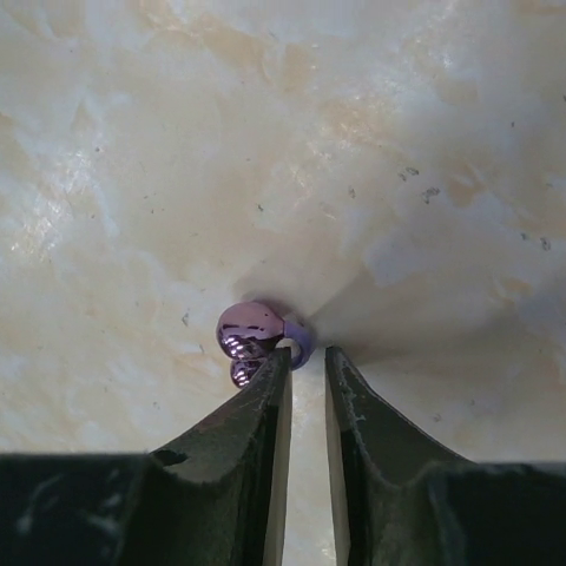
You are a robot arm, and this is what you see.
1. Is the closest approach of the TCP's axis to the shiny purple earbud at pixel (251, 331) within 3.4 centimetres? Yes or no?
yes
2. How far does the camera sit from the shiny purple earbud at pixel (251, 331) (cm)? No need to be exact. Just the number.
15
